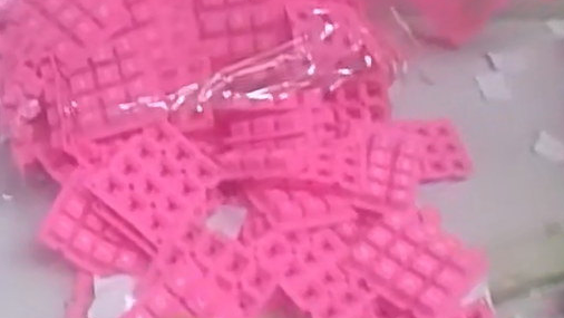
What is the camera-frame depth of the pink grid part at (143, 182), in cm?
39.9
